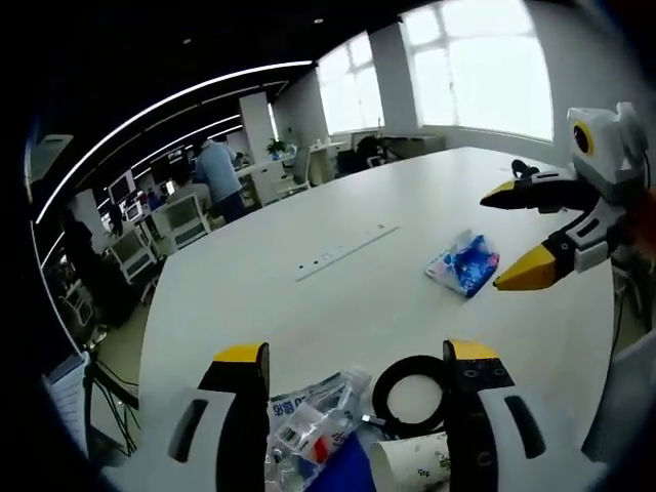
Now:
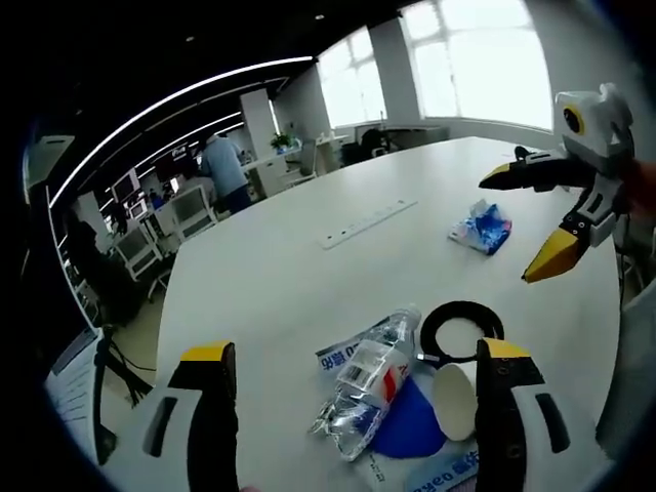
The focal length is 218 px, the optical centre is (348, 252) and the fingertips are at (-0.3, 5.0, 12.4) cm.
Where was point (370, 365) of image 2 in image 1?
[304, 429]
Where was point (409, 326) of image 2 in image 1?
[354, 389]
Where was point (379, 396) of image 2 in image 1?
[311, 459]
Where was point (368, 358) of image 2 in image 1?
[303, 422]
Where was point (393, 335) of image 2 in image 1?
[333, 400]
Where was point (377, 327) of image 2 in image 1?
[326, 383]
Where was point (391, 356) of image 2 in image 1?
[324, 423]
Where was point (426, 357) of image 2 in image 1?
[372, 419]
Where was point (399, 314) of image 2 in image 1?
[344, 376]
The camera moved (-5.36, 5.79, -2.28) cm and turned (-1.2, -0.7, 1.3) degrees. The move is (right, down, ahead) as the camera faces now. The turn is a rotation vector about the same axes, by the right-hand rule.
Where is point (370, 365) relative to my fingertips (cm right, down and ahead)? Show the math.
Match in image 1: (304, 429)
Lens distortion: too large to triangulate
Depth ~ 16.8 cm
Right of the camera ~ 1.9 cm
Down from the camera ~ 9.7 cm
From the fingertips = (right, down, depth) - fingertips = (1.9, 9.7, 16.8) - (-0.3, 5.0, 12.4) = (2.2, 4.7, 4.4) cm
Between the fingers? no
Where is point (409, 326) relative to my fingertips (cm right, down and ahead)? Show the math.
Match in image 1: (354, 389)
Lens distortion: too large to triangulate
Depth ~ 21.1 cm
Right of the camera ~ 6.3 cm
Down from the camera ~ 7.7 cm
From the fingertips = (right, down, depth) - fingertips = (6.3, 7.7, 21.1) - (-0.3, 5.0, 12.4) = (6.6, 2.7, 8.7) cm
Between the fingers? no
